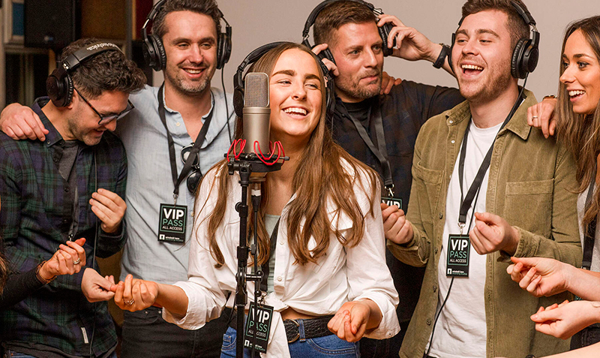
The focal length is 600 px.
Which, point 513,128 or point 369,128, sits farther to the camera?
point 369,128

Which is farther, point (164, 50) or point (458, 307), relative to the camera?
point (164, 50)

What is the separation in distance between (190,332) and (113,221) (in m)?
0.58

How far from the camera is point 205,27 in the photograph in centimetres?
265

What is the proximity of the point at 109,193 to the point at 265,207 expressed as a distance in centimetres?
70

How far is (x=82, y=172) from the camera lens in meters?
2.40

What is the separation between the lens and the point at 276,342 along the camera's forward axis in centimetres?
172

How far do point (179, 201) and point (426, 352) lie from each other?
45.9 inches

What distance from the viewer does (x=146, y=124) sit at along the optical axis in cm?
261

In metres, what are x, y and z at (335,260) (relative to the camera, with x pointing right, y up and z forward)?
(0.11, -0.25, 1.82)

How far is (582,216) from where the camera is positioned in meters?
2.03

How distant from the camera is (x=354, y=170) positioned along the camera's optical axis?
191 centimetres

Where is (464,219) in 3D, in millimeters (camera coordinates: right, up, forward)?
(616, -151, 2234)

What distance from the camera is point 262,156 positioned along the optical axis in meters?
1.50

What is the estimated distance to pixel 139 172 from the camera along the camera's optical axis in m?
2.56

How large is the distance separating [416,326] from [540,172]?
0.75m

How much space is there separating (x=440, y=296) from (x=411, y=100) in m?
0.97

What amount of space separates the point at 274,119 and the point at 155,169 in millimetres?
868

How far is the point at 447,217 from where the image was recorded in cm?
232

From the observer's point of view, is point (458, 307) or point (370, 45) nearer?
point (458, 307)

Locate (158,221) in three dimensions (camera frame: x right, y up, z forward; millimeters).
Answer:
(-595, -180, 2514)
